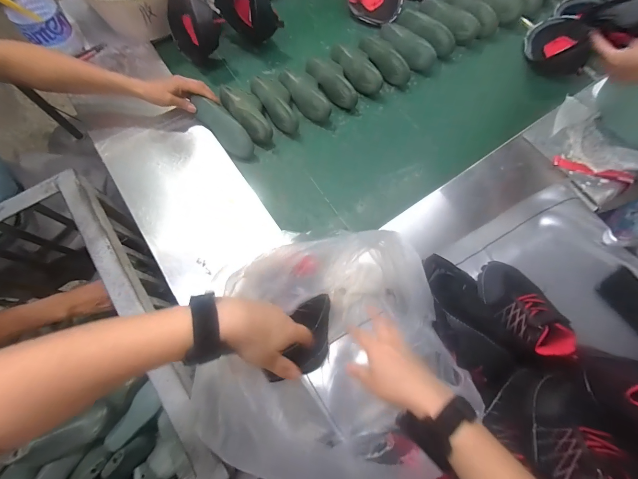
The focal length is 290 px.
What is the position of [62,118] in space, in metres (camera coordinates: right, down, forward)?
(-1.221, -0.577, 1.386)

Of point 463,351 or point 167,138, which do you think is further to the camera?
point 167,138

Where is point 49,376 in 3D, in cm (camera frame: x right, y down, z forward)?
(-19.7, 10.0, 21.3)

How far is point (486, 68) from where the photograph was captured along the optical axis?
2.729 ft

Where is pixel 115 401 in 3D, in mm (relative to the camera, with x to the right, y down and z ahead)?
(-478, 381, 686)

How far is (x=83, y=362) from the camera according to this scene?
21.9 centimetres

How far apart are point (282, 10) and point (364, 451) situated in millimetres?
1092

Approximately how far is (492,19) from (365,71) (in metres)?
0.42

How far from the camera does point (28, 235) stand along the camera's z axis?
0.71 meters

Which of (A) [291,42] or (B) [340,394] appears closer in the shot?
(B) [340,394]

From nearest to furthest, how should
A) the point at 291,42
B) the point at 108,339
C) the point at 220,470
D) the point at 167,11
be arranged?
the point at 108,339
the point at 220,470
the point at 167,11
the point at 291,42

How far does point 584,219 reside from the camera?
0.61 meters

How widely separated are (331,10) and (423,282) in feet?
2.93

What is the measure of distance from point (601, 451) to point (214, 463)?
50.7 centimetres

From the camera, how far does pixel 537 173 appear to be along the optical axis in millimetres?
684

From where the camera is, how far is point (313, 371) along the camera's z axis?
510mm

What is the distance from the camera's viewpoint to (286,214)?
659mm

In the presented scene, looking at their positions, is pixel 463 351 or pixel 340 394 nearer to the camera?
pixel 463 351

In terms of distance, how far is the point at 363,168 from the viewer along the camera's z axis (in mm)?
692

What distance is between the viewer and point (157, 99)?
25.73 inches

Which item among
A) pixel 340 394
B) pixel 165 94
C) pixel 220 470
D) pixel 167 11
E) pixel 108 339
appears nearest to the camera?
pixel 108 339

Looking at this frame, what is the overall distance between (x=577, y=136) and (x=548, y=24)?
40.4 cm

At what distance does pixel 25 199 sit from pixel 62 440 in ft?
1.74
